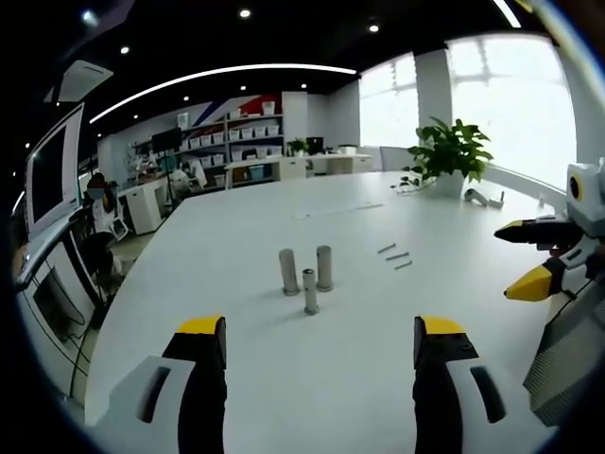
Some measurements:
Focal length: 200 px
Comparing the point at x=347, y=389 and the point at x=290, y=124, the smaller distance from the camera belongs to the point at x=347, y=389.
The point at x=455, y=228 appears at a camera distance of 44.2 cm.
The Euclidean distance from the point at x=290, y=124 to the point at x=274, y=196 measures 495.7 cm.
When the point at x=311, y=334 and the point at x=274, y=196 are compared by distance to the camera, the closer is the point at x=311, y=334.
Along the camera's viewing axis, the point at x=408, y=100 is 263.8 cm out.
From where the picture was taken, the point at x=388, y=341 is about 18.6 cm away.
